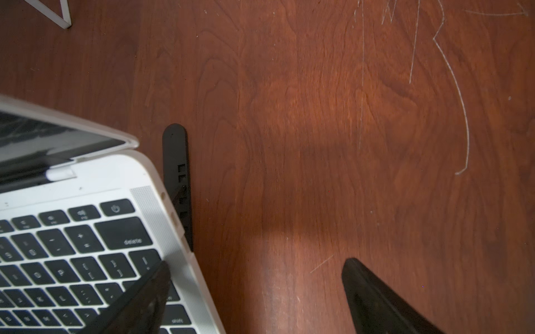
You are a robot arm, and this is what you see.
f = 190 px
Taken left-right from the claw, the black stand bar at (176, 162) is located 3.7in left.
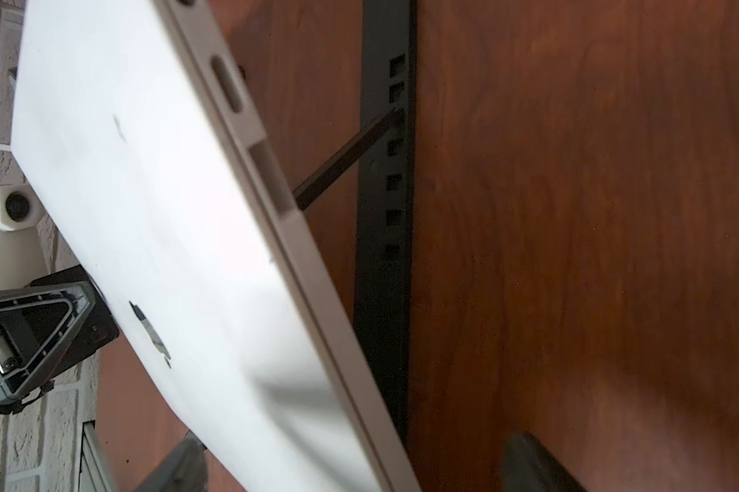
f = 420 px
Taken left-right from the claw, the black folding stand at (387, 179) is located 0.4in right.
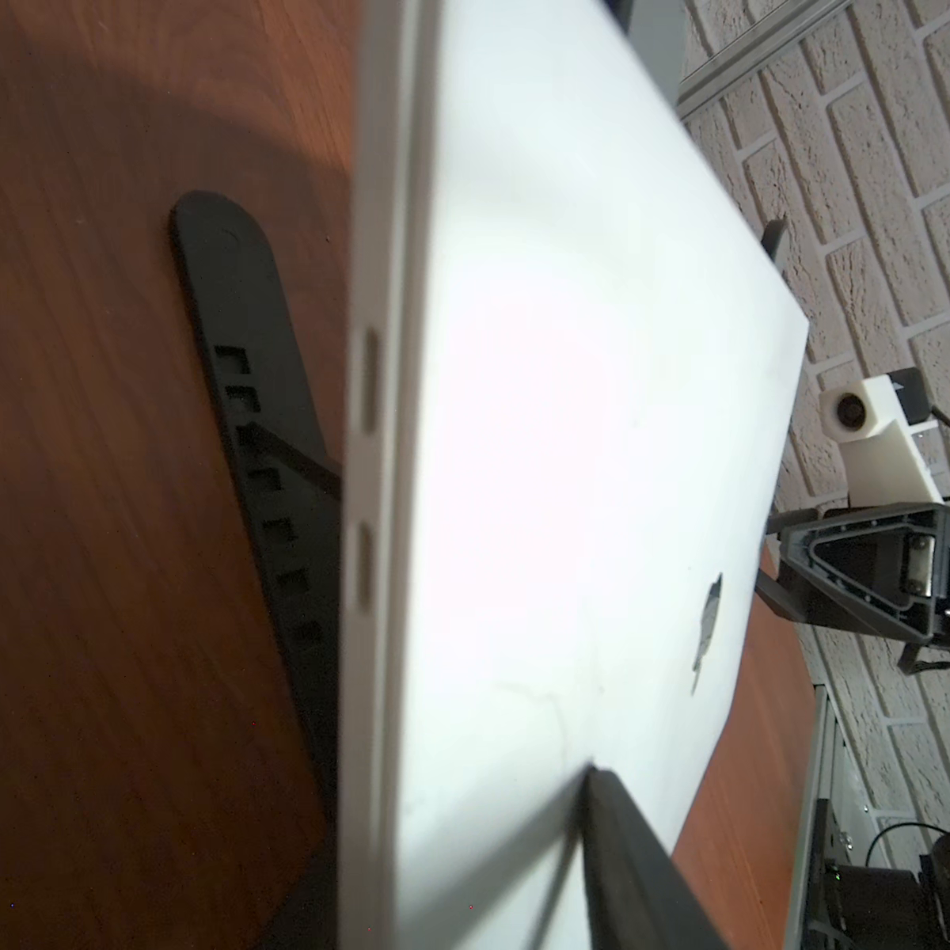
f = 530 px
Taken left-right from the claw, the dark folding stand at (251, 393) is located 2.7in left.
